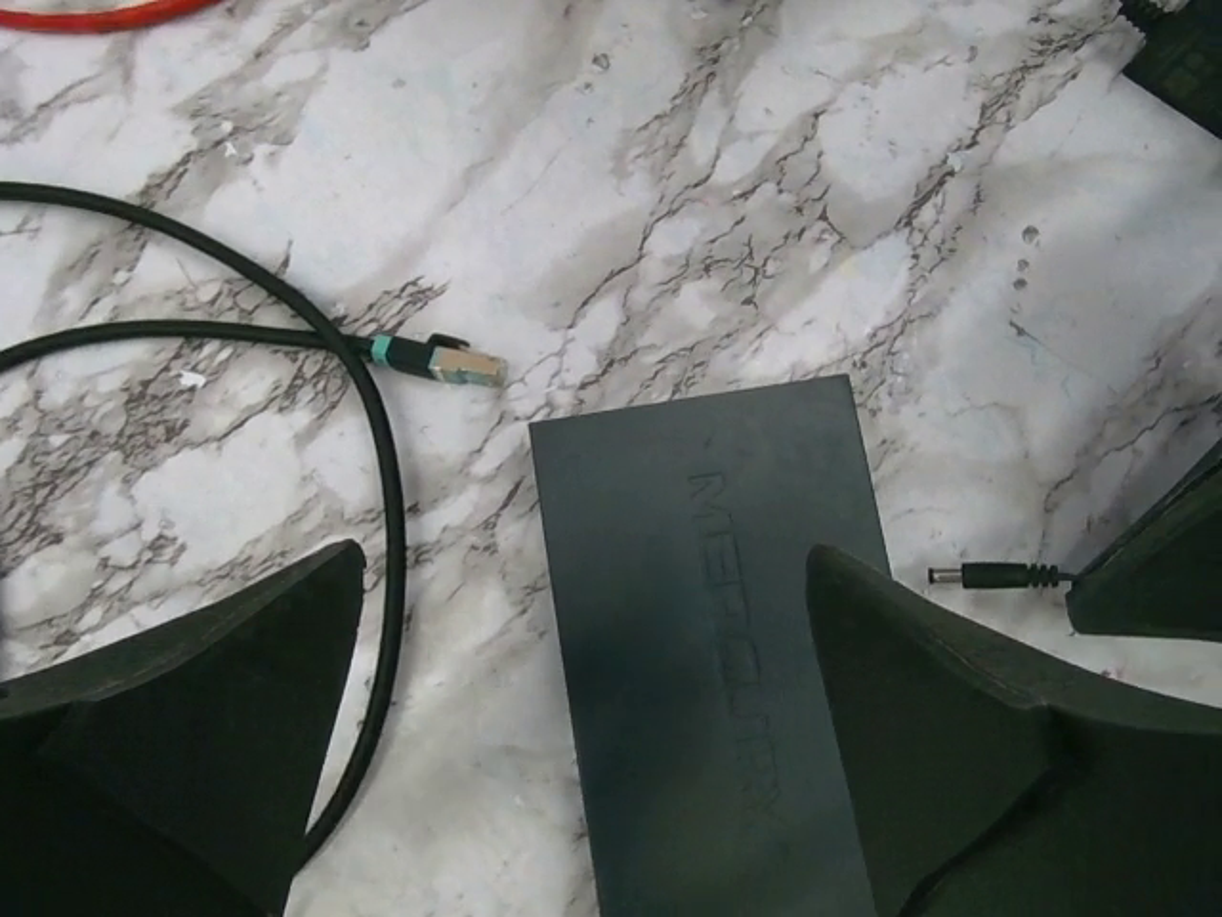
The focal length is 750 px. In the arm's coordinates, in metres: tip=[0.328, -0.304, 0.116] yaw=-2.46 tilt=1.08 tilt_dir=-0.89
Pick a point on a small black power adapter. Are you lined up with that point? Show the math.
Small black power adapter: at (1177, 65)
Spot straight below the gripper: (594, 582)
Gap right in the image ≈ 0.203 m
Gap up in the image ≈ 0.178 m
Image right, in the arm's axes = (cos(yaw), sin(yaw)) = (cos(-2.46), sin(-2.46)) = (-0.777, -0.630)
Image up, in the arm's axes = (-sin(yaw), cos(yaw)) = (0.630, -0.777)
Move = gap right · image right + gap up · image up = 0.203 · (-0.777, -0.630) + 0.178 · (0.630, -0.777) = (-0.046, -0.266) m
New position = tip + move = (0.328, -0.304) + (-0.046, -0.266) = (0.282, -0.570) m
Length of the move = √((-0.046)² + (-0.266)²) = 0.270 m
Lined up (within 0.02 m)? 0.270 ≥ 0.02, so no
